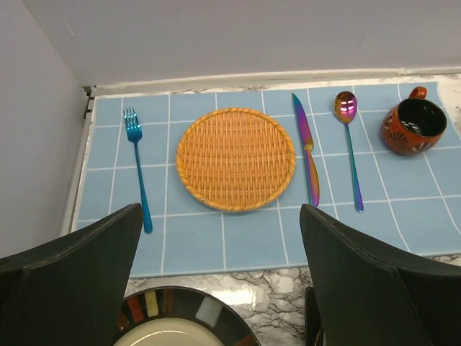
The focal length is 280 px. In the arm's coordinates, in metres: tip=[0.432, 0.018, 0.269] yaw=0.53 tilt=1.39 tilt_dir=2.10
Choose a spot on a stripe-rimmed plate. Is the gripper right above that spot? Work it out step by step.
Stripe-rimmed plate: at (178, 316)
Going straight down, the gripper lands at: (228, 284)
Error right in the image ≈ -0.056 m
Error up in the image ≈ -0.039 m
Image right, in the arm's axes = (cos(yaw), sin(yaw)) = (cos(0.53), sin(0.53)) = (0.863, 0.506)
Image up, in the arm's axes = (-sin(yaw), cos(yaw)) = (-0.506, 0.863)
Move = error right × image right + error up × image up = -0.056 × (0.863, 0.506) + (-0.039) × (-0.506, 0.863) = (-0.029, -0.062) m
Target = tip + move = (0.432, 0.018) + (-0.029, -0.062) = (0.403, -0.044) m
Length of the move = √((-0.029)² + (-0.062)²) = 0.068 m
Lined up (within 0.02 m)? 0.068 ≥ 0.02, so no
